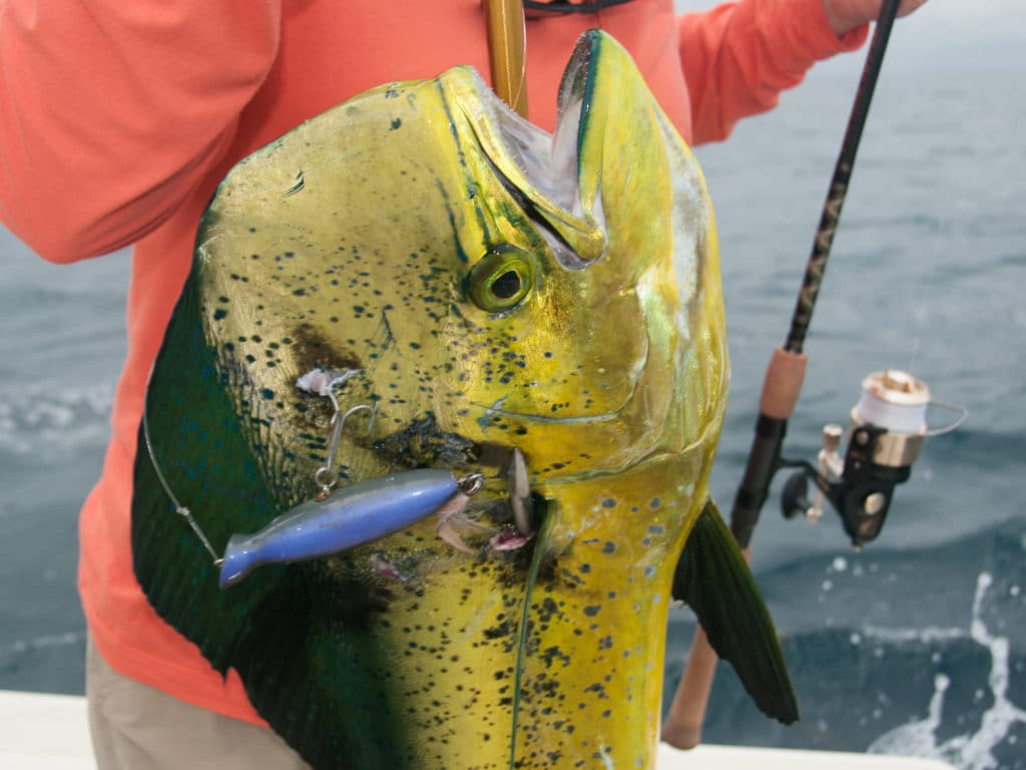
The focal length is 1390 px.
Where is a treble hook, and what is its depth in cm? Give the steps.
Position in the image: (336, 435)
Endpoints: (322, 499), (354, 371)
Size in the image = sqrt((354 - 322)^2 + (499 - 371)^2) = 132 px
Actual size ≈ 5.6 cm
Depth = focal length * actual size / size in the image = 1390 * 5.6 / 132 = 59.0 cm
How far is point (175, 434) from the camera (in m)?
0.61
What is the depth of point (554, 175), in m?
0.59
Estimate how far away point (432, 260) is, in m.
0.58
